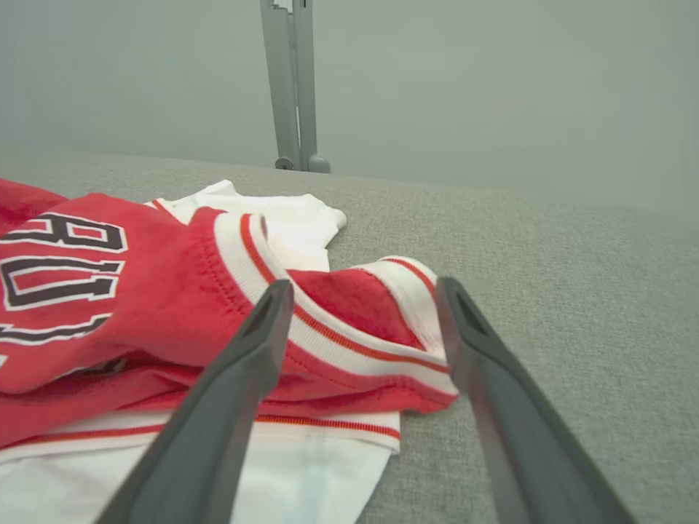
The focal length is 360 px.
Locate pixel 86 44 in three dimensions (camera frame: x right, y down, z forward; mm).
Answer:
(-414, -342, 544)

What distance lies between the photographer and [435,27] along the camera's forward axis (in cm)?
47.7

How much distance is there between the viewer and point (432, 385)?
0.16 meters

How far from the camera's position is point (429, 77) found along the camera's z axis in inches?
20.56

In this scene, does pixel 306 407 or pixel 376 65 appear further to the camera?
pixel 376 65

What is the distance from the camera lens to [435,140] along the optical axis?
1.904 ft

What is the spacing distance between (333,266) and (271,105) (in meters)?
0.45

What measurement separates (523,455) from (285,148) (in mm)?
637

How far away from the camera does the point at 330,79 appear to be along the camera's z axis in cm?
55.1

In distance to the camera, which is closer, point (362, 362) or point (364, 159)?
point (362, 362)

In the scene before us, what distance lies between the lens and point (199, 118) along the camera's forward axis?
60.9 centimetres

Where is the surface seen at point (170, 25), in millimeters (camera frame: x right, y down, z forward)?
(-264, -347, 514)

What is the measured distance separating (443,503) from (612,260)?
0.22 m

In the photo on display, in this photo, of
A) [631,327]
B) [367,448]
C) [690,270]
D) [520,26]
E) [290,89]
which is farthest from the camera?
[290,89]

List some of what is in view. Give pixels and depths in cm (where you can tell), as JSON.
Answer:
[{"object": "grey metal post", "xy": [293, 84], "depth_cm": 56.0}, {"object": "garment", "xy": [359, 321]}]

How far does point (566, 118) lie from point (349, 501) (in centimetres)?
57.6

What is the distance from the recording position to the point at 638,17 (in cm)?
41.1

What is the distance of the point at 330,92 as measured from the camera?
0.56 meters
